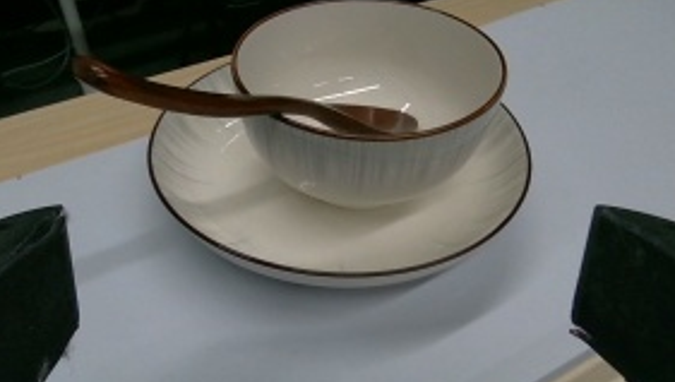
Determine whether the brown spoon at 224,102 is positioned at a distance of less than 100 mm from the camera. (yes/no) no
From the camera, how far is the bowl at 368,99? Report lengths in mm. 267
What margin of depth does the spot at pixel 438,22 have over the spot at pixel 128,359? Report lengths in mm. 62
